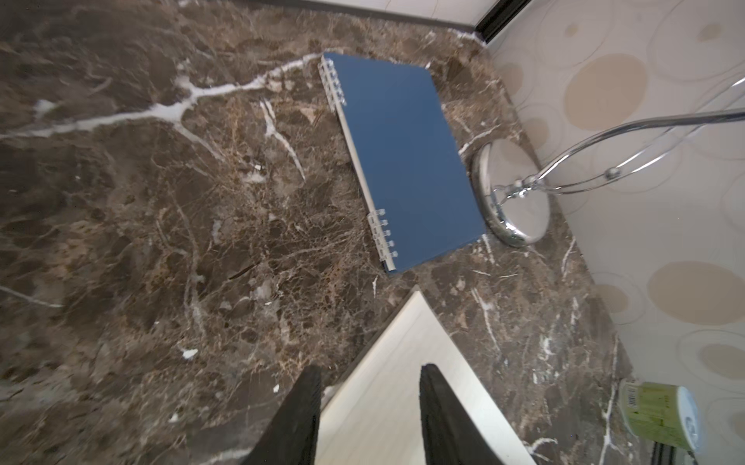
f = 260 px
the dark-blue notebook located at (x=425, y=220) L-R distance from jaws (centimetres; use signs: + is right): 5.7
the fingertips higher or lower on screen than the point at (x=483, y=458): higher
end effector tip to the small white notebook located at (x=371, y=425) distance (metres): 0.135
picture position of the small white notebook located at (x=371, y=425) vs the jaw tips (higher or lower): lower
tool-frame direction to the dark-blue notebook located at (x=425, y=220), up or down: down
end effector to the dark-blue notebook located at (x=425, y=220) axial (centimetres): 18.1
